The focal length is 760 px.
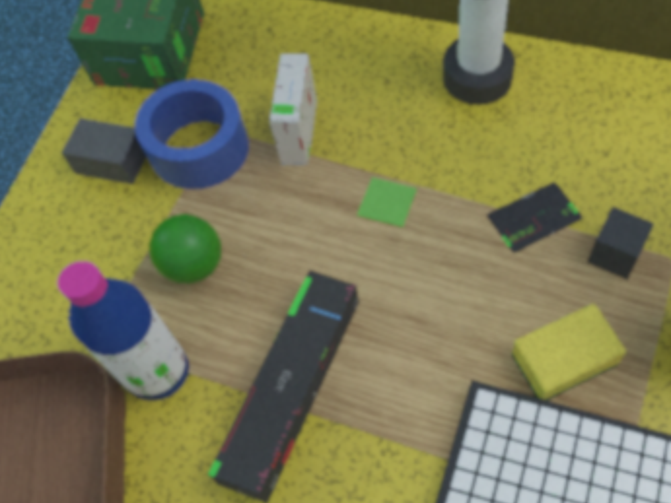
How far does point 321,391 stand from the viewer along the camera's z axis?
2.273 feet

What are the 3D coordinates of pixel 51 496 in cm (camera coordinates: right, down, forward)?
(-24.3, 21.3, 67.0)

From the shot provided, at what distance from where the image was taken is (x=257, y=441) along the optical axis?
2.088 ft

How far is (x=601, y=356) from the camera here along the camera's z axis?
2.117 ft

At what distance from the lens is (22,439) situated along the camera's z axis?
700mm

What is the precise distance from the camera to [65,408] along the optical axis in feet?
2.334

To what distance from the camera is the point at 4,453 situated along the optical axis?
696 millimetres

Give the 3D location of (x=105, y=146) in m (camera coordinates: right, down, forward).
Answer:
(-0.230, -0.104, 0.821)

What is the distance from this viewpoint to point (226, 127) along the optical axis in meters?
0.802

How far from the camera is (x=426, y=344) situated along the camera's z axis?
705 mm

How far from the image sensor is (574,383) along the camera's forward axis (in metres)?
0.656

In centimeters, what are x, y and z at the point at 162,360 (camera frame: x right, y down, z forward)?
(-14.5, 9.4, 66.0)
